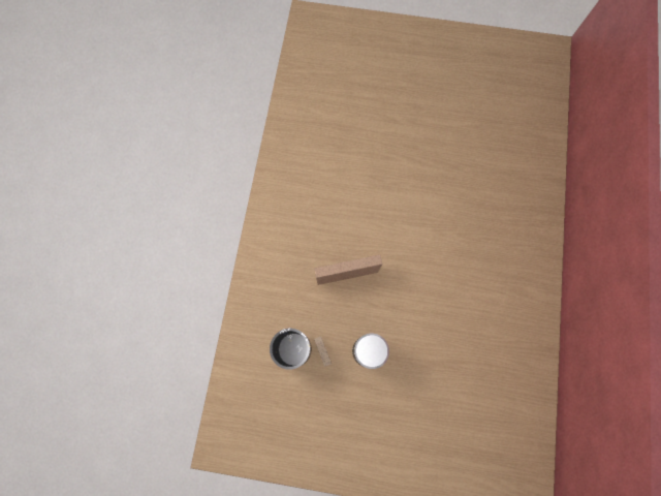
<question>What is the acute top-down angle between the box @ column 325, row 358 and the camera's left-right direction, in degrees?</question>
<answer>~68 deg</answer>
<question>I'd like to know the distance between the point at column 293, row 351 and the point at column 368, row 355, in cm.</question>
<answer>~19.1 centimetres</answer>
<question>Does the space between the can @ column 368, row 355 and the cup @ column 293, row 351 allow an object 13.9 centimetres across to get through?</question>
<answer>no</answer>
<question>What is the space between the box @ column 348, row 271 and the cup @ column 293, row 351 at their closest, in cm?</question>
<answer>~11.0 centimetres</answer>
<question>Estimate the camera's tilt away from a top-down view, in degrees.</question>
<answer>~14 deg</answer>
